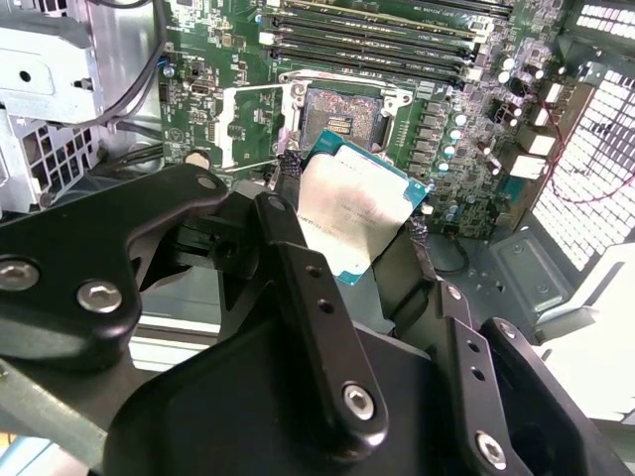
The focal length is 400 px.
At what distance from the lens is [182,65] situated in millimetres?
293

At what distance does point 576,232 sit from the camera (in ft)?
0.87

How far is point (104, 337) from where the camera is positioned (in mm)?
59

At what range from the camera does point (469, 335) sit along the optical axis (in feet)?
0.32

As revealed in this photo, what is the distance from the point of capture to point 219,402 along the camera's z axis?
6.1 centimetres

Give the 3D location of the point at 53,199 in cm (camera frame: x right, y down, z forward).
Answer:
(-19.6, -2.7, 29.0)

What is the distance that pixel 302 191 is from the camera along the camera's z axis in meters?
0.14

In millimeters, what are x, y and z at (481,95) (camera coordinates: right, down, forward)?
(127, -107, 299)

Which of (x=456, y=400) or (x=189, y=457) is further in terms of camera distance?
(x=456, y=400)

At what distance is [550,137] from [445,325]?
0.839 feet

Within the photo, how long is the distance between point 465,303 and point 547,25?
25.7cm

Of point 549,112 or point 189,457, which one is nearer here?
point 189,457

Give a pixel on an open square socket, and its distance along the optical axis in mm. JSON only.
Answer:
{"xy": [347, 118], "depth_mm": 311}

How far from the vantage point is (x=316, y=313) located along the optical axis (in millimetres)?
76

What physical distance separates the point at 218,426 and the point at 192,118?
0.30m

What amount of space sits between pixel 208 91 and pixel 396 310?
245 millimetres

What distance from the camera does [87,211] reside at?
0.08 meters

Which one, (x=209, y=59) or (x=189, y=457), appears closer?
(x=189, y=457)
